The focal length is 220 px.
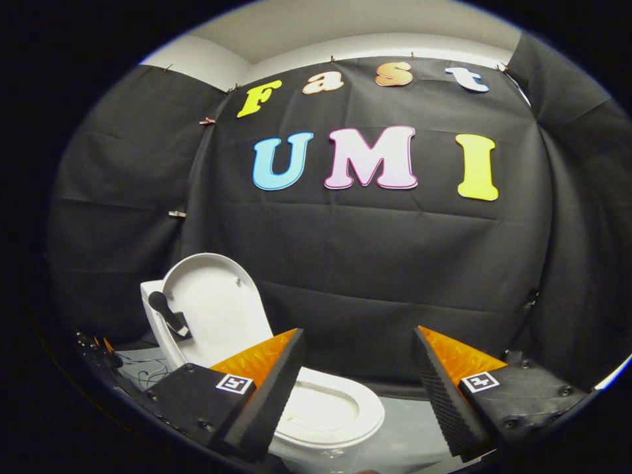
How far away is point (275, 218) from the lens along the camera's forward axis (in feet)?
2.97

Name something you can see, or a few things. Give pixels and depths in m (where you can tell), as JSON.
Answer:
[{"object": "toilet lid", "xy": [214, 309]}, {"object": "short dark handle", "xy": [168, 315]}, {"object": "white seat ring", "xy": [355, 428]}, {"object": "black cloth wall", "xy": [382, 263], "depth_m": 0.697}, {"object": "pale grey floor", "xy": [407, 434]}]

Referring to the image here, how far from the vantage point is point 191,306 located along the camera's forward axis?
43.7 centimetres

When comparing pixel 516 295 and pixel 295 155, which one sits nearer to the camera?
pixel 516 295

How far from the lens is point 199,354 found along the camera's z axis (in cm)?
40.6

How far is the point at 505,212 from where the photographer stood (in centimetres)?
51.2

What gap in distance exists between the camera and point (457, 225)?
59.2 centimetres

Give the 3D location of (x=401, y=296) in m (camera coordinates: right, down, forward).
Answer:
(0.281, 0.232, 0.659)

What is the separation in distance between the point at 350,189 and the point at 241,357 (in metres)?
0.74

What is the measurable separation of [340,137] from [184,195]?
3.223ft

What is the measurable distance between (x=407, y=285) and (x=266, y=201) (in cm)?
69.7

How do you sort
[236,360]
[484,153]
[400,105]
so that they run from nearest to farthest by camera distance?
1. [236,360]
2. [484,153]
3. [400,105]

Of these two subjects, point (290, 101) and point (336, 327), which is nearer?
point (336, 327)

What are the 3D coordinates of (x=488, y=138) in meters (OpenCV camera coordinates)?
(0.619, -0.452, 0.536)

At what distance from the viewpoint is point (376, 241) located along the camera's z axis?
71.0cm

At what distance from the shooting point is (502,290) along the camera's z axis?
0.50 m

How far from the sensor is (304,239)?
2.740 ft

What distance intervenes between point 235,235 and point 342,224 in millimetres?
552
